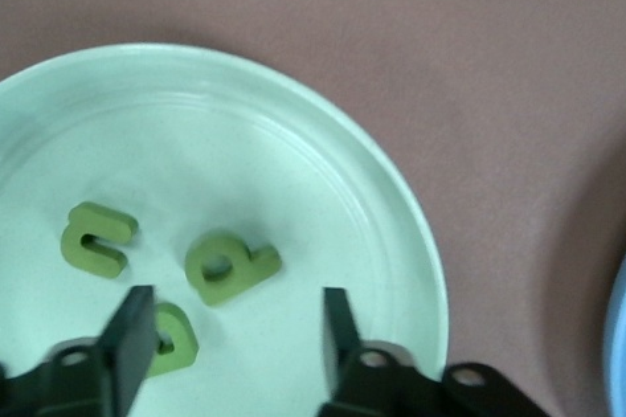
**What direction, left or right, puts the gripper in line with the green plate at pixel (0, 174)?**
left

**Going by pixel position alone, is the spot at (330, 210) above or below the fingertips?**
above

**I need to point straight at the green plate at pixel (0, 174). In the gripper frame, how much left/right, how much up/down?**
left 87 mm; up 48 mm

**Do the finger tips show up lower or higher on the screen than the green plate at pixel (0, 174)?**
lower

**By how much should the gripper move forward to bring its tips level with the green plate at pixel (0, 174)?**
about 25 mm

